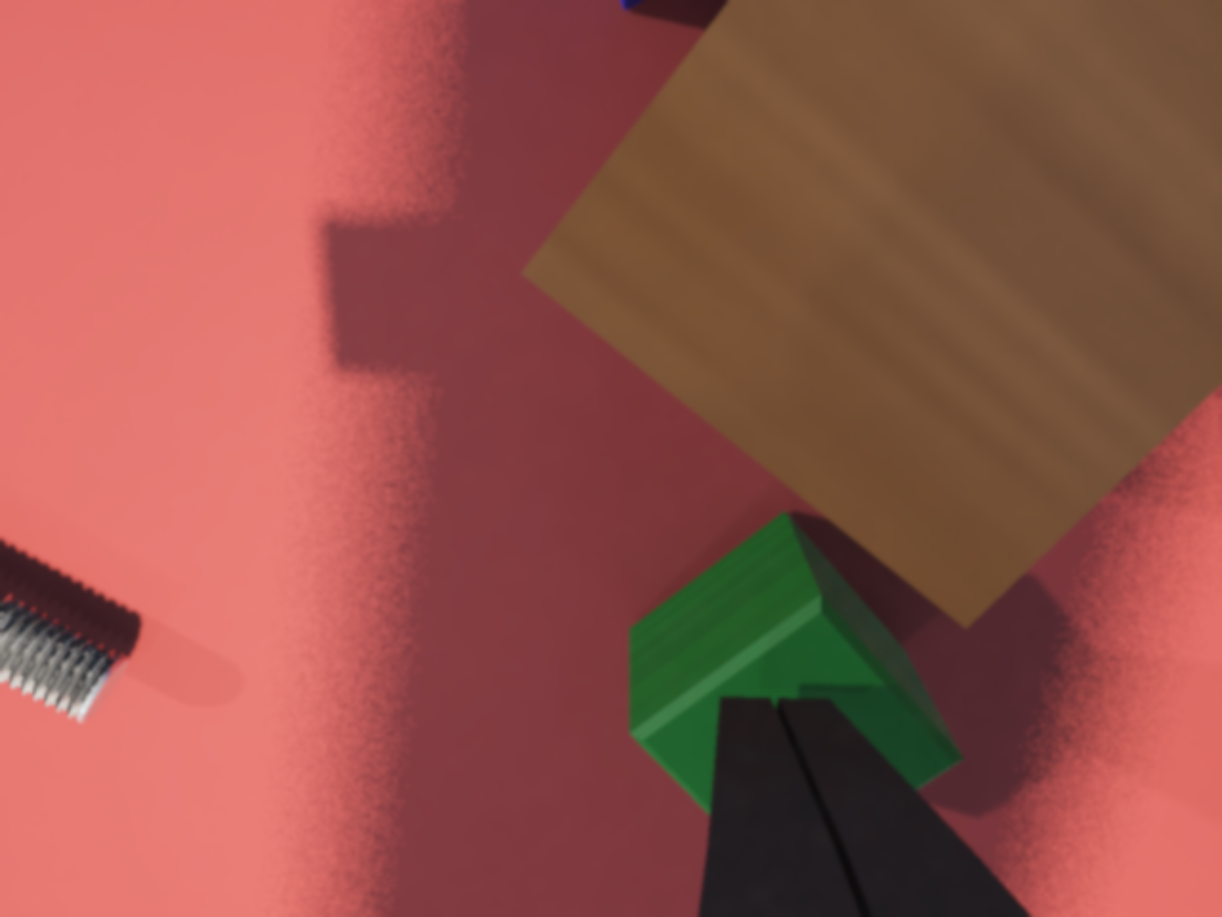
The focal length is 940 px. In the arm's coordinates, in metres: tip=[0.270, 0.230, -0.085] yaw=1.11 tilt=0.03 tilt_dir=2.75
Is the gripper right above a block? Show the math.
Block: pixel (776, 648)
Going straight down, the gripper lands at: (762, 698)
Error right in the image: about 0.001 m
Error up in the image: about 0.007 m
Image right, in the arm's axes = (cos(yaw), sin(yaw)) = (cos(1.11), sin(1.11)) = (0.445, 0.896)
Image up, in the arm's axes = (-sin(yaw), cos(yaw)) = (-0.896, 0.445)
Move = error right * image right + error up * image up = 0.001 * (0.445, 0.896) + 0.007 * (-0.896, 0.445) = (-0.006, 0.004) m
Goal = tip + move = (0.270, 0.230) + (-0.006, 0.004) = (0.264, 0.234) m
Distance to move = sqrt((-0.006)^2 + 0.004^2) = 0.007 m
Lined up (within 0.02 m)? 0.007 < 0.02, so yes
